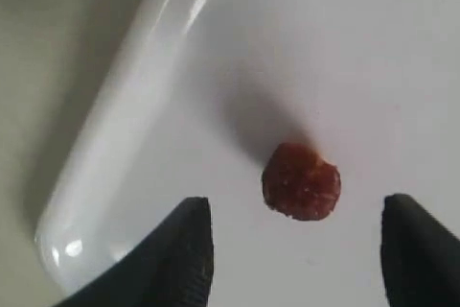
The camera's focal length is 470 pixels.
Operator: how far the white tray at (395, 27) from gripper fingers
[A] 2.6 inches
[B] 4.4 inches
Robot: [A]
